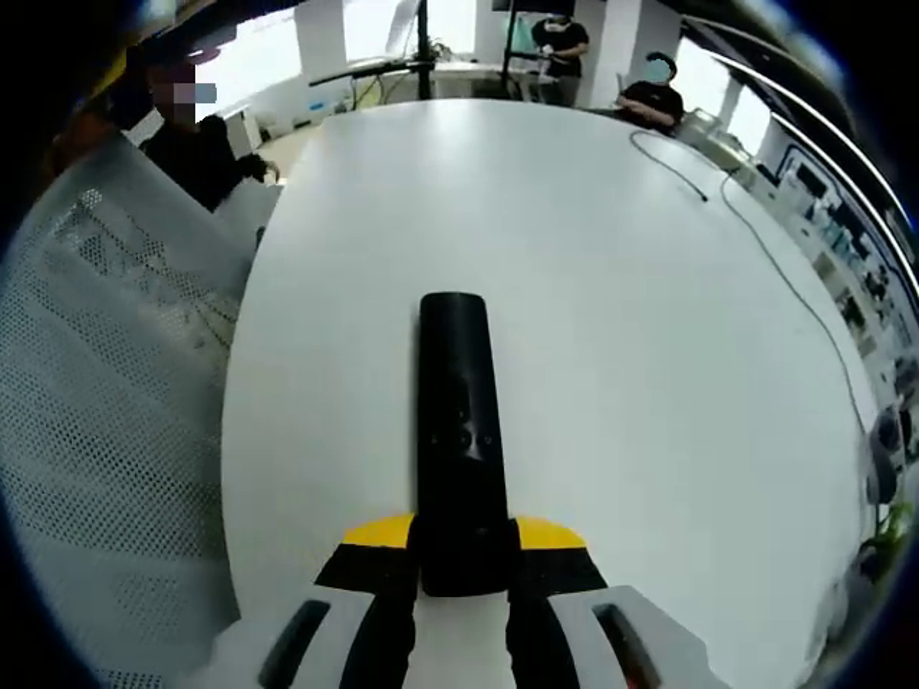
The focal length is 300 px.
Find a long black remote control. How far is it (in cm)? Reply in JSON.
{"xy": [464, 537], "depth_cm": 10.2}
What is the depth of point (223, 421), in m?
0.14
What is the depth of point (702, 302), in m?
0.20
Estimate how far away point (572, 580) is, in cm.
6.2
